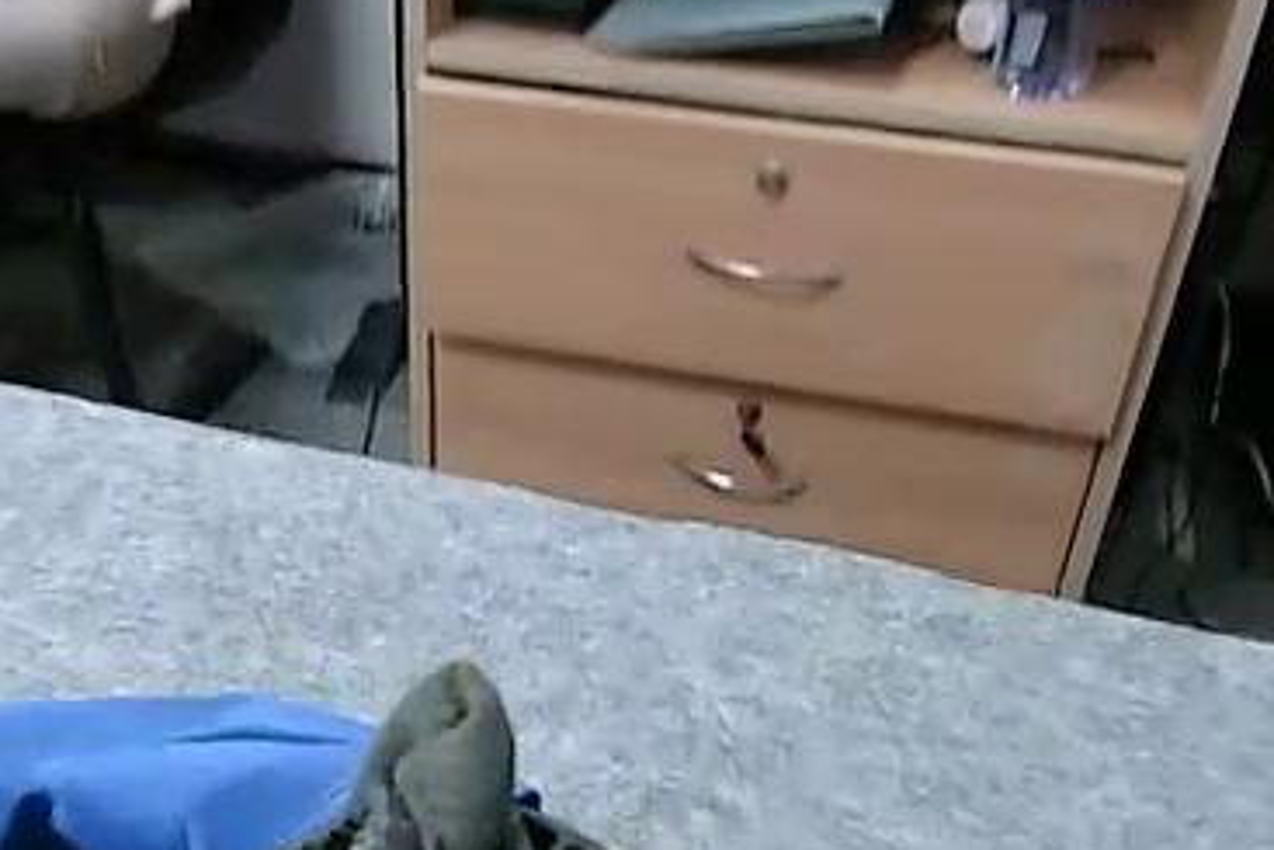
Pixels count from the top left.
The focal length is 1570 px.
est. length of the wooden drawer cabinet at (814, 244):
0.48 m
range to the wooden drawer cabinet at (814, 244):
1.04 m
